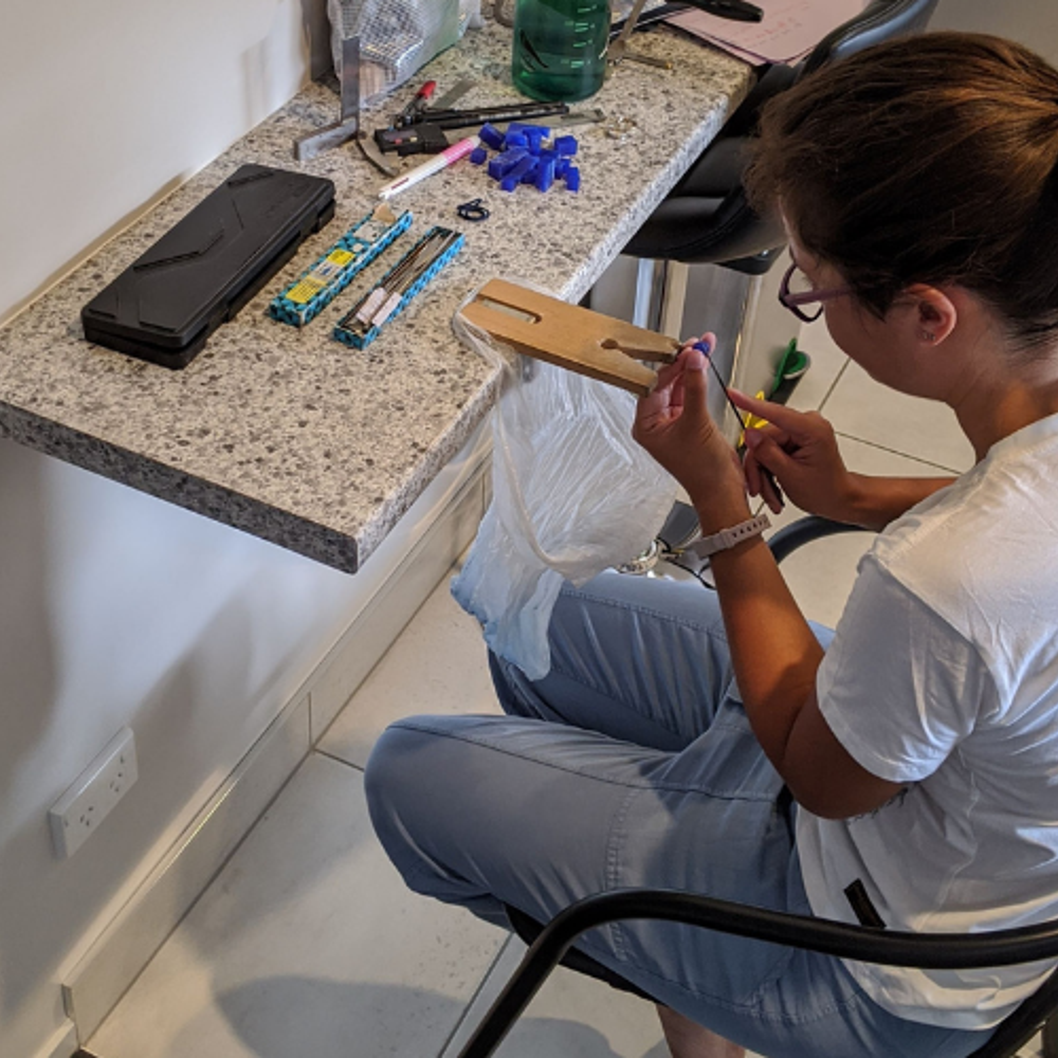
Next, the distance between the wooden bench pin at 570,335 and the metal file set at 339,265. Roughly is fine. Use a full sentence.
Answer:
distance from the wooden bench pin at 570,335 to the metal file set at 339,265 is roughly 18 centimetres
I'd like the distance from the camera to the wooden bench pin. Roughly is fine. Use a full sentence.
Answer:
The camera depth at the wooden bench pin is 160 centimetres.
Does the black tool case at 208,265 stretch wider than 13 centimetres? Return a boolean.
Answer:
false
